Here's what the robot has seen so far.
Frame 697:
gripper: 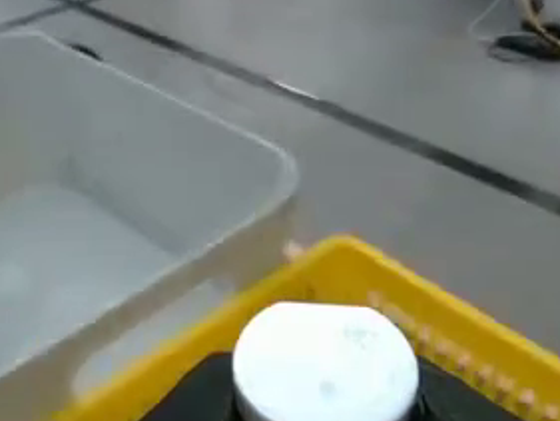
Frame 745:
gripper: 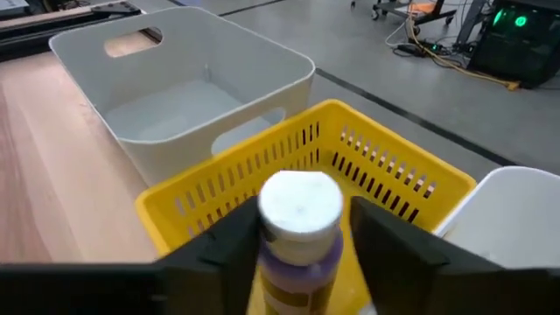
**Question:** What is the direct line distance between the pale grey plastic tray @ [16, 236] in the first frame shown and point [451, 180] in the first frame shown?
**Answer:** ~1.71 m

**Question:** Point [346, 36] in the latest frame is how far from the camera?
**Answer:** Point [346, 36] in the latest frame sits about 2.64 m away.

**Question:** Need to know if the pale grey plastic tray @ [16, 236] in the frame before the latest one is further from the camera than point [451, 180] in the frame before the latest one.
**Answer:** No

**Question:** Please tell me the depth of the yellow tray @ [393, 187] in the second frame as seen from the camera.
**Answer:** Around 0.19 m.

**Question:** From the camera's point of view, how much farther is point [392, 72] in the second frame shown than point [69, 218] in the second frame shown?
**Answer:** Around 1.96 m, I think.

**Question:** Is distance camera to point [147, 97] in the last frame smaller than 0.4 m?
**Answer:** Yes

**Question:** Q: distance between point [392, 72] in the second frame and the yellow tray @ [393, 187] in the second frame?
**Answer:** I get 2.22 m.

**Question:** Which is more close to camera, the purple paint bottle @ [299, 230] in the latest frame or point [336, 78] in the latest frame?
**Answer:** Pretty sure it's the purple paint bottle @ [299, 230] in the latest frame.

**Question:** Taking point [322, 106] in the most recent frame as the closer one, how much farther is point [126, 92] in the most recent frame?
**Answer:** Estimated 0.09 m.

